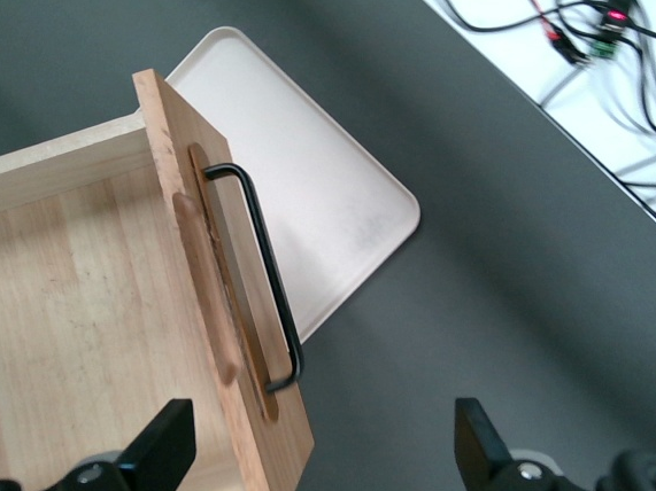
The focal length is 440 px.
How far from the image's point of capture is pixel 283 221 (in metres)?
0.58

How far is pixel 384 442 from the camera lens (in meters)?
0.55

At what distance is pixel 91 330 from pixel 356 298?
0.977ft

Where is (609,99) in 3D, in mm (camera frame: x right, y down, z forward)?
(348, -182, 532)

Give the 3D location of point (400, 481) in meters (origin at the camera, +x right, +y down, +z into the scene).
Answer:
(0.091, 0.296, 0.543)

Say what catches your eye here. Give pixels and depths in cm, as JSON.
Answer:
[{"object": "drawer", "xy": [90, 299], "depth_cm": 39.0}]

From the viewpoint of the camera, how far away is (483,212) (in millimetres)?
544

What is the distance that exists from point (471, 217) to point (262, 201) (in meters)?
0.27

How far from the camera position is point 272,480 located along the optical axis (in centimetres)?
27.1

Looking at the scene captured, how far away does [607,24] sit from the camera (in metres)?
0.54

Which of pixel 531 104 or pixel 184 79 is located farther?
pixel 184 79

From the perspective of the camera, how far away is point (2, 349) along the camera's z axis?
15.59 inches

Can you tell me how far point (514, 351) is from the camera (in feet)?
1.74

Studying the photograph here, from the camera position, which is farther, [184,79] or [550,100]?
[184,79]

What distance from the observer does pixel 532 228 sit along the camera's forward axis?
53.4cm

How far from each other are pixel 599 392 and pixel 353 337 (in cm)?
30.5

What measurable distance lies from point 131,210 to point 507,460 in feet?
1.20

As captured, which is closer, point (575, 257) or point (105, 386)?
point (105, 386)
